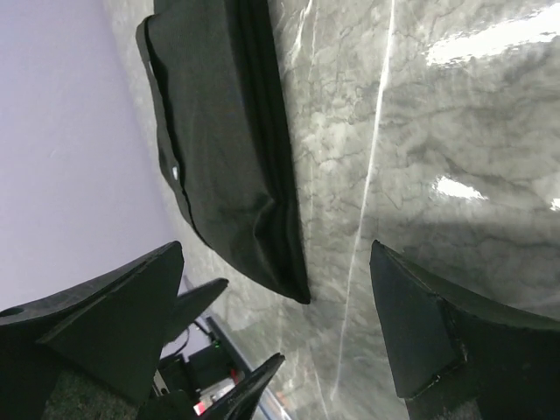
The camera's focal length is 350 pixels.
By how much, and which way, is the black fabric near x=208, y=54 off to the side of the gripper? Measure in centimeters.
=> 4.1 left
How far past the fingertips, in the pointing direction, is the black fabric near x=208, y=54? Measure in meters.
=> 0.114
